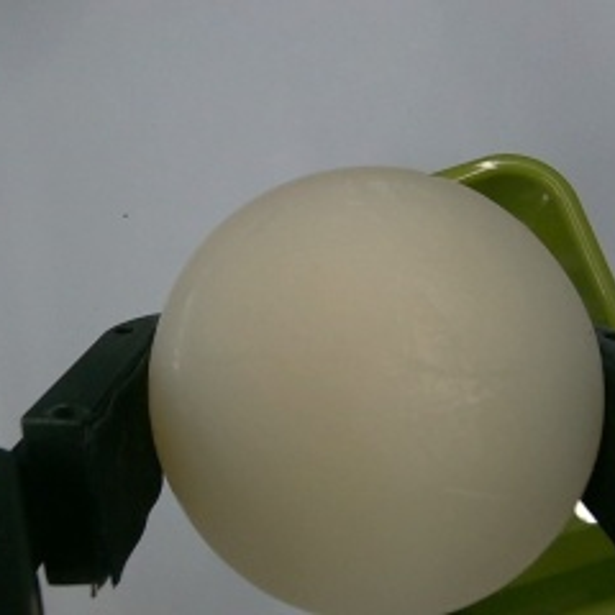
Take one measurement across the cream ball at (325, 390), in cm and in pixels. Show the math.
Physical size ≈ 6.3 cm
Opposite edges: (149, 390), (600, 390)
Size in the image = 600 − 149 = 451 px
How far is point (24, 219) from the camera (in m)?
0.220
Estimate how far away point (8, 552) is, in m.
0.051
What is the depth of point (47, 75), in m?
0.235
